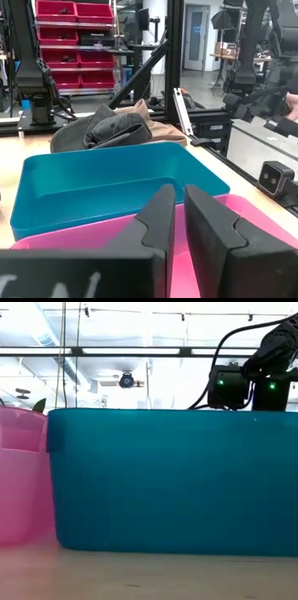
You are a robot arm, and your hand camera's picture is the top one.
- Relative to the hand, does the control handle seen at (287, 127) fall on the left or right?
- right
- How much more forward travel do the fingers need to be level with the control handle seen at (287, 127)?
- 354 mm
